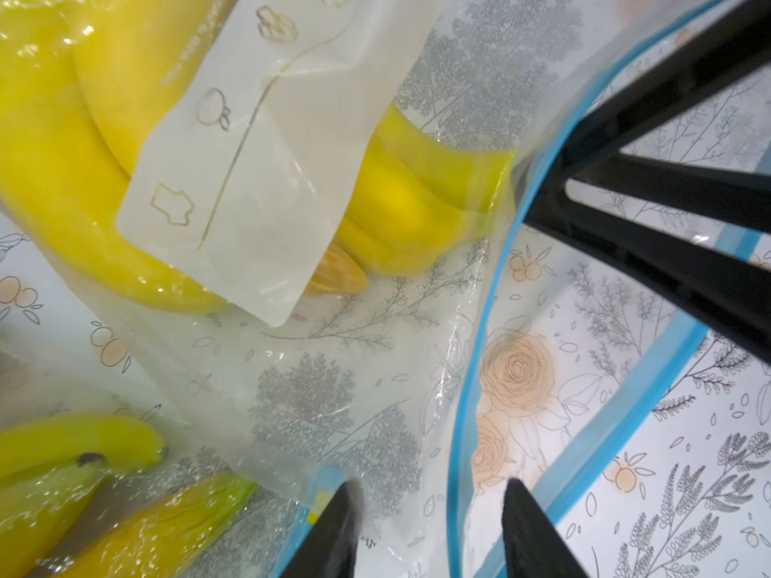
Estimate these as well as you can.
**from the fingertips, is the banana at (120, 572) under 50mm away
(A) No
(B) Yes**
(A)

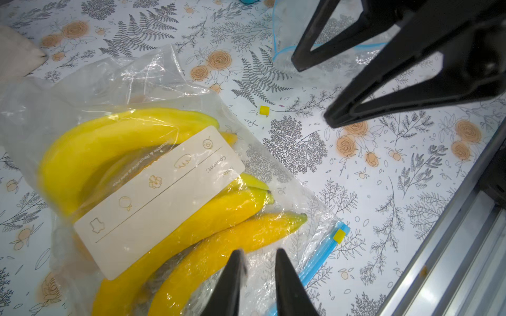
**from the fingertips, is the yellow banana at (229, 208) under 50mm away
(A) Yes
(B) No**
(B)

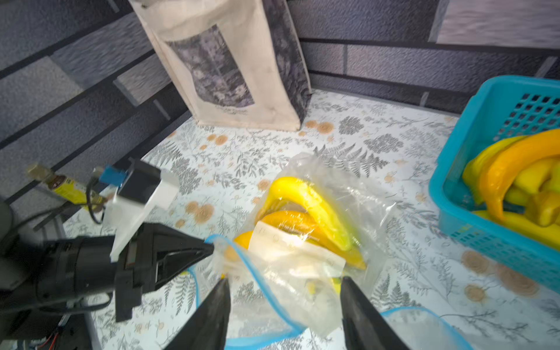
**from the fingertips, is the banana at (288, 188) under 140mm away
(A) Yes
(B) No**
(B)

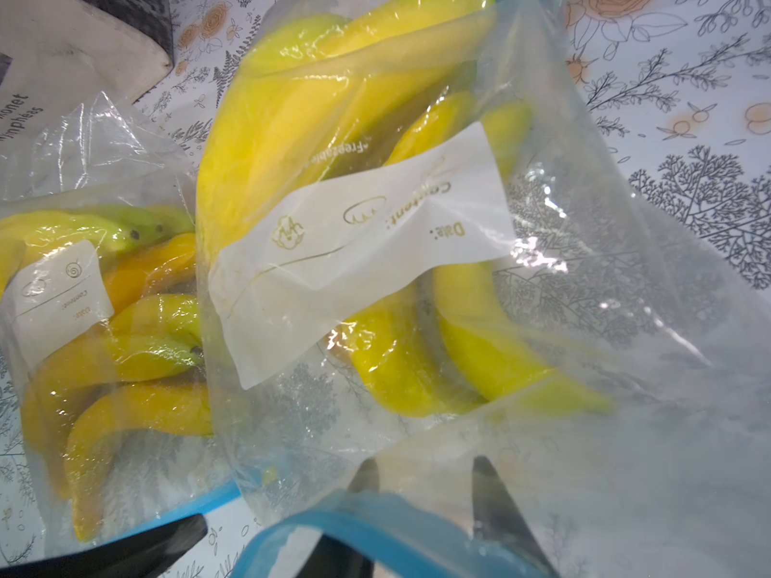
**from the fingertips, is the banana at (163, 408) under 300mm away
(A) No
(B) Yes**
(B)

